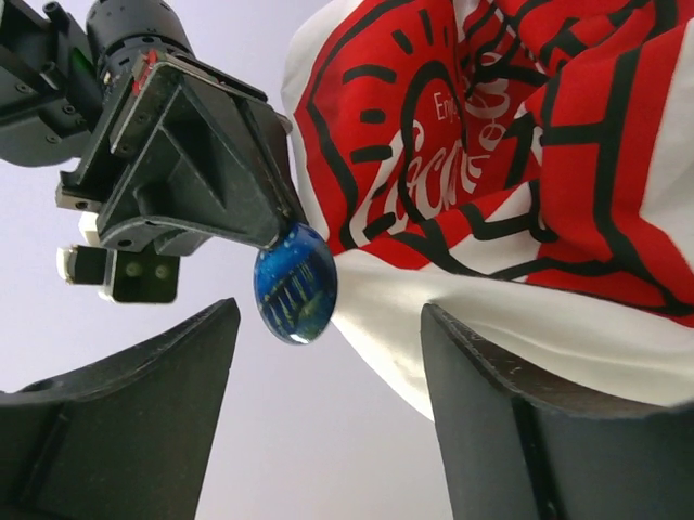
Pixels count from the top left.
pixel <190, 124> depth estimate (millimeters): 180
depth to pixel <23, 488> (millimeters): 56
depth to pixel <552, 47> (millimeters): 193
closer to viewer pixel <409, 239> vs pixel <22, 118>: pixel <409, 239>
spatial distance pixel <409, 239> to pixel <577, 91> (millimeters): 80
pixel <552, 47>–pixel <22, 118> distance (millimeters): 266
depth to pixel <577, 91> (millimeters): 150
